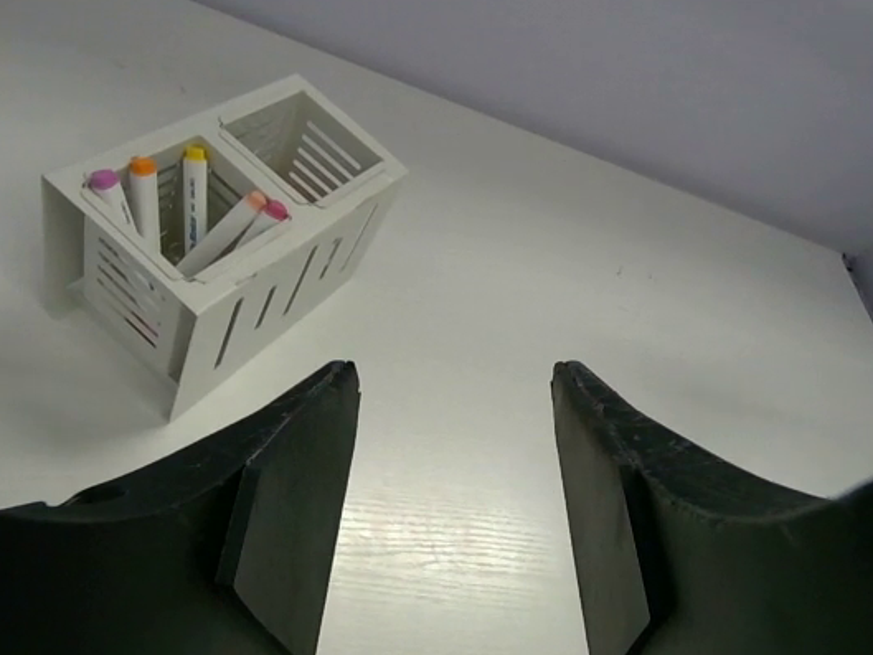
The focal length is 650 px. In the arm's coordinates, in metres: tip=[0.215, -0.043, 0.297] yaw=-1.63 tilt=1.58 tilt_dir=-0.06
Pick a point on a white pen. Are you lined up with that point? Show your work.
White pen: pixel (245, 213)
Spot straight below the gripper: (240, 638)
Offset right in the image ≈ -0.061 m
Offset up in the image ≈ 0.197 m
Image right, in the arm's axes = (cos(yaw), sin(yaw)) = (cos(-1.63), sin(-1.63)) = (-0.059, -0.998)
Image up, in the arm's axes = (-sin(yaw), cos(yaw)) = (0.998, -0.059)
Move = offset right × image right + offset up × image up = -0.061 × (-0.059, -0.998) + 0.197 × (0.998, -0.059) = (0.200, 0.049) m
New position = tip + move = (0.215, -0.043) + (0.200, 0.049) = (0.415, 0.006) m
Length of the move = √(0.200² + 0.049²) = 0.206 m
Lined up (within 0.02 m)? 0.206 ≥ 0.02, so no
